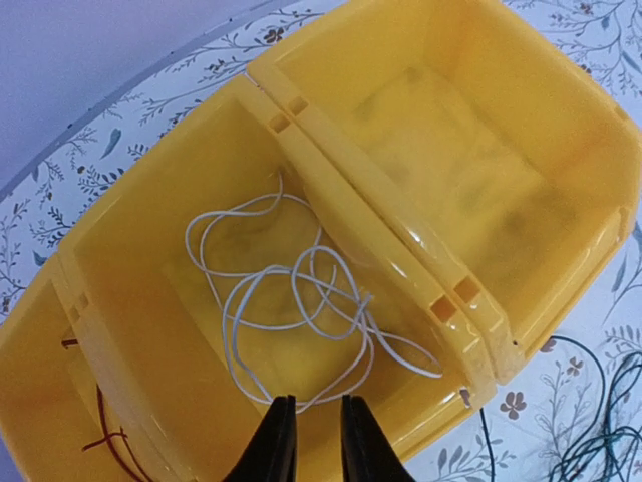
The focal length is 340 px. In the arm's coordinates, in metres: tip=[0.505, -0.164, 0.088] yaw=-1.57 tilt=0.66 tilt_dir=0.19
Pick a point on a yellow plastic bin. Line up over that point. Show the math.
Yellow plastic bin: pixel (487, 150)
Spot straight below the gripper: (342, 363)
Gap right in the image ~ 0.091 m
Gap up in the image ~ 0.119 m
Image right, in the arm's axes = (cos(yaw), sin(yaw)) = (cos(-1.57), sin(-1.57)) = (0.001, -1.000)
Image up, in the arm's axes = (-sin(yaw), cos(yaw)) = (1.000, 0.001)
Move = gap right * image right + gap up * image up = 0.091 * (0.001, -1.000) + 0.119 * (1.000, 0.001) = (0.119, -0.091) m
Goal = tip + move = (0.505, -0.164) + (0.119, -0.091) = (0.624, -0.255) m
Distance to move = sqrt(0.119**2 + (-0.091)**2) = 0.150 m
Lined up before the move (within 0.02 m)? 0.150 >= 0.02, so no
